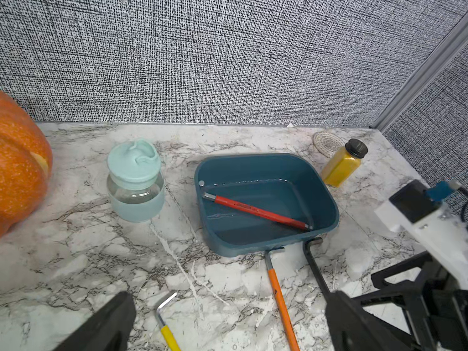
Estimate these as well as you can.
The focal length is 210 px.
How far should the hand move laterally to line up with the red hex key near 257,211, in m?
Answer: 0.057 meters right.
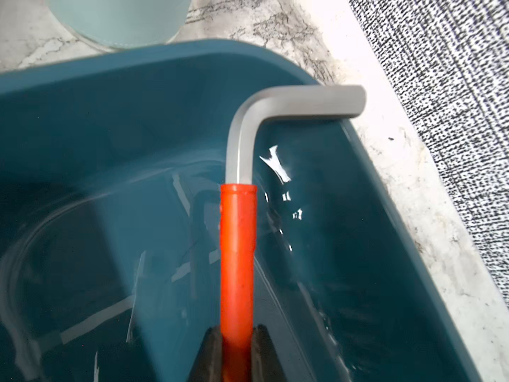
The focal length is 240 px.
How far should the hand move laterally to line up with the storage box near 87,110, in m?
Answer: 0.050 meters left.
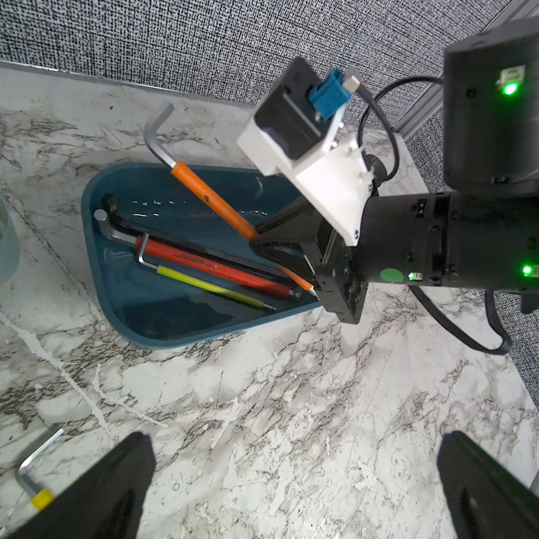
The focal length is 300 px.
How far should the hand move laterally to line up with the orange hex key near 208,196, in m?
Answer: 0.055 meters left.
